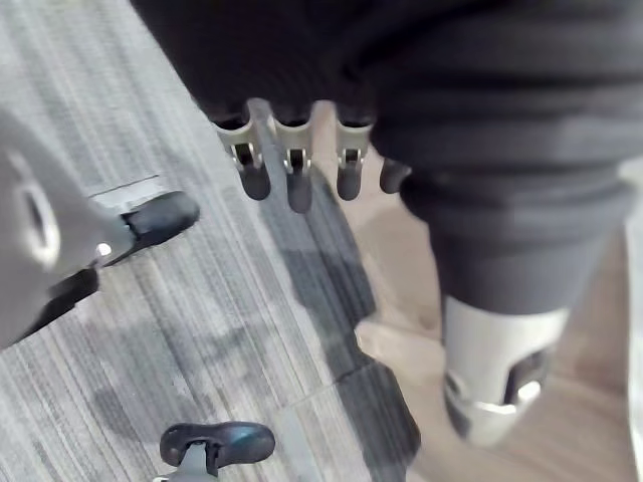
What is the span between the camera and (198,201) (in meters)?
0.563

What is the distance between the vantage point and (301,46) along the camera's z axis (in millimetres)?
61

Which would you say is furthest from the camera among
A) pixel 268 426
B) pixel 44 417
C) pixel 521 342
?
pixel 268 426

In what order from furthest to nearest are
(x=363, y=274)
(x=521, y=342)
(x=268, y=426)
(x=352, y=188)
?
(x=363, y=274)
(x=268, y=426)
(x=352, y=188)
(x=521, y=342)

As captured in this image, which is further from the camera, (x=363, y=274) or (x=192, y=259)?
(x=363, y=274)

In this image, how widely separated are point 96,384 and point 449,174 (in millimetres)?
640

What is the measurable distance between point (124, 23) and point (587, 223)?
2.397 feet

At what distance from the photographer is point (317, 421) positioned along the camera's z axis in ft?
2.088

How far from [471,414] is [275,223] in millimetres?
568

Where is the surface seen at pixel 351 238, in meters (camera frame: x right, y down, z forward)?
(0.051, -0.024, 0.689)

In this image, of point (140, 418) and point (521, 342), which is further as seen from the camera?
point (140, 418)

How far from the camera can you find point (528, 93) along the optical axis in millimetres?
45

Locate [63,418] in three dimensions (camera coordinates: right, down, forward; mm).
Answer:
(-421, 270, 479)

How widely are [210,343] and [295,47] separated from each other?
1.920 ft

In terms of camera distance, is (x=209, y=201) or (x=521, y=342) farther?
(x=209, y=201)

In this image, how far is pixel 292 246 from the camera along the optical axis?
0.632m

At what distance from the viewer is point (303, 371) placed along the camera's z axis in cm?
63.0

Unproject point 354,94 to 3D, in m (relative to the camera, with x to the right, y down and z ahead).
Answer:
(0.006, -0.035, 0.068)

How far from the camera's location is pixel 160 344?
20.94 inches

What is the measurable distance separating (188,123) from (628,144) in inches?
25.00

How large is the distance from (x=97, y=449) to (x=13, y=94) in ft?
1.897

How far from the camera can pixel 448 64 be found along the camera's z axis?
0.048m

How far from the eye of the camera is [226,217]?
0.583m
